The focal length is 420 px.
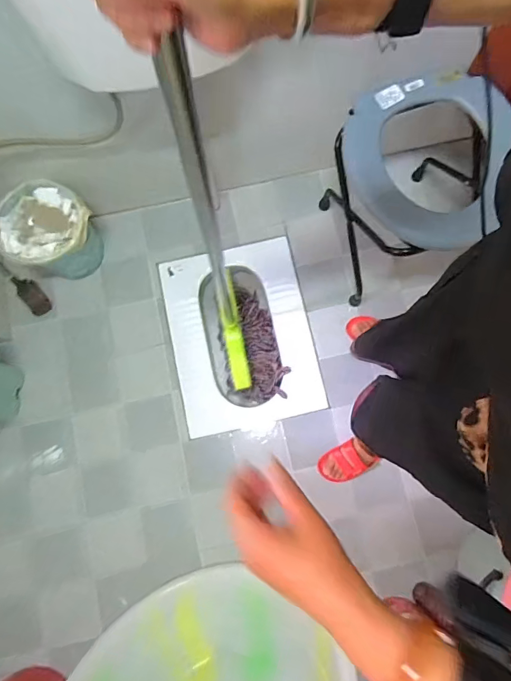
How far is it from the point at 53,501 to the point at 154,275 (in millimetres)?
765

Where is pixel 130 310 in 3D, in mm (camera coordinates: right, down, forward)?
(-406, -100, 1380)

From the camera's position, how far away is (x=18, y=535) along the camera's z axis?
4.119 ft

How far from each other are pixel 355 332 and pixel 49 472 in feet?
3.343

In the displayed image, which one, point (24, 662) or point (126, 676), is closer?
point (126, 676)

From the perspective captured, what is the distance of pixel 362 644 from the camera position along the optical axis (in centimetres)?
27.2

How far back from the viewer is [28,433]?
1.284 m

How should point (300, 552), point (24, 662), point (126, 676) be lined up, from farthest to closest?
point (24, 662)
point (126, 676)
point (300, 552)

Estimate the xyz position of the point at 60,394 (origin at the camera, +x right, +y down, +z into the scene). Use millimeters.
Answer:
(-605, 165, 1328)

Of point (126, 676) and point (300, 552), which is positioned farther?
point (126, 676)

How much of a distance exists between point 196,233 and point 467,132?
37.26 inches

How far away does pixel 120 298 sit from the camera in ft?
4.535

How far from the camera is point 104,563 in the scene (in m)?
1.123

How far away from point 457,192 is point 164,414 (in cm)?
121.4

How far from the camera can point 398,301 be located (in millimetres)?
1287

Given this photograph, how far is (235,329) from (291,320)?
0.651ft

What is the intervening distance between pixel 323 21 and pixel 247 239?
3.750 ft

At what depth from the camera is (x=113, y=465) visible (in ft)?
4.047

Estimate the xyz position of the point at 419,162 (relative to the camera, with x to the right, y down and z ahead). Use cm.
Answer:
(55.6, -60.3, 140.6)

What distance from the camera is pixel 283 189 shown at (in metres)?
1.372

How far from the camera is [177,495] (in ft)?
4.014

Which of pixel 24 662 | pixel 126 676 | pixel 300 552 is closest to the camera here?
pixel 300 552
